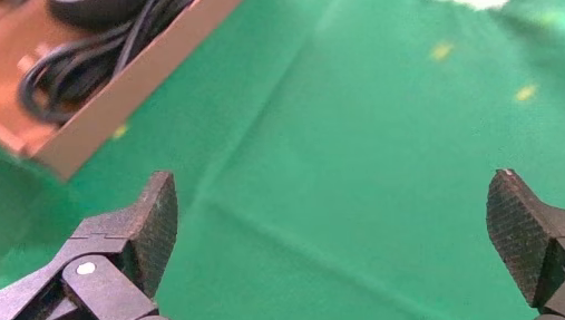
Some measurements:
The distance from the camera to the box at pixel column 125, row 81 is 33 cm.
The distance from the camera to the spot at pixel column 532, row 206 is 13 cm.
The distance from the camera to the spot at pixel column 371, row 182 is 33 cm.
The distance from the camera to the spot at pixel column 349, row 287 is 30 cm.
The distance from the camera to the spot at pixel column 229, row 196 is 33 cm.
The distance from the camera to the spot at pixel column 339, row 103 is 35 cm.
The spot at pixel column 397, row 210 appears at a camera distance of 32 cm.
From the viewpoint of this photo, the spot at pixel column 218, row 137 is 35 cm away.
